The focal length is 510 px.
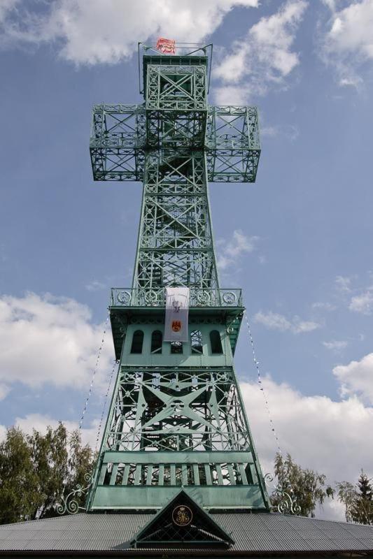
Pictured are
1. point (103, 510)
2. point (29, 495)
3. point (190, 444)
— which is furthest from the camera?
point (29, 495)

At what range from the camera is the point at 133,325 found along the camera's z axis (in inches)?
1210

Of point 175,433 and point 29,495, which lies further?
point 29,495

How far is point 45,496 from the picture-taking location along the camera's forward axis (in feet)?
131

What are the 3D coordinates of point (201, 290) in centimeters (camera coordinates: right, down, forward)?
(92, 68, 3194)

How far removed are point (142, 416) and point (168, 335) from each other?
194 inches

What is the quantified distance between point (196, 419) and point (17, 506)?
1907 centimetres

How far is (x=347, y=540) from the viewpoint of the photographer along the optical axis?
19734 millimetres

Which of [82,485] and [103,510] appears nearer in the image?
[103,510]

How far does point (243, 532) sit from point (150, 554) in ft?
12.4

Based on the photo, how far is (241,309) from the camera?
30.4 m

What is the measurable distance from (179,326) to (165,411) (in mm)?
5033

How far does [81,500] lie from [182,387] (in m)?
20.3

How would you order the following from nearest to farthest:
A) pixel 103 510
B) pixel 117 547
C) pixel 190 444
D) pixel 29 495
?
pixel 117 547 < pixel 103 510 < pixel 190 444 < pixel 29 495

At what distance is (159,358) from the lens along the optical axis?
29.3 m

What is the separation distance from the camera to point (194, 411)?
27312 millimetres

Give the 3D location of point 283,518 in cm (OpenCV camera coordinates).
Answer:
(409, 1007, 2155)

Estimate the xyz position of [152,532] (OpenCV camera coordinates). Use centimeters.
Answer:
(-131, 966, 1953)

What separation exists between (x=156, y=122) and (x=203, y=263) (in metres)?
12.6

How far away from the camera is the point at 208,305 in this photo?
31.2 m

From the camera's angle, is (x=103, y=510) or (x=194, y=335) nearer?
(x=103, y=510)

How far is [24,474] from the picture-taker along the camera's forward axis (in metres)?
39.5

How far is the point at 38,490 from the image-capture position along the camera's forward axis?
39.8 m
